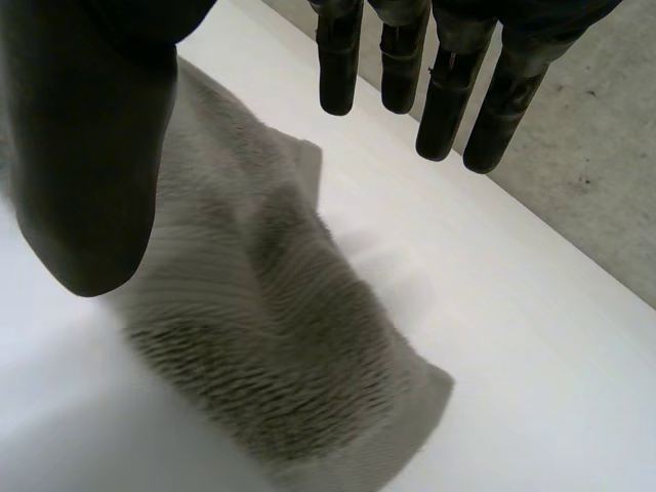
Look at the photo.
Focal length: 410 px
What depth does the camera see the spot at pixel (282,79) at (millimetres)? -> ~511 mm
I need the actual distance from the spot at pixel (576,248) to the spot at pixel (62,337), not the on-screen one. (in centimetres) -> ~60.7 cm
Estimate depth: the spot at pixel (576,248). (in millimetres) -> ~563 mm
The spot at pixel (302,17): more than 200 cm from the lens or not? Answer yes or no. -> No
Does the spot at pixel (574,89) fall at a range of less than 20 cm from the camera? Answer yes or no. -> No
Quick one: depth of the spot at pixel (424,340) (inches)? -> ~13.3 in
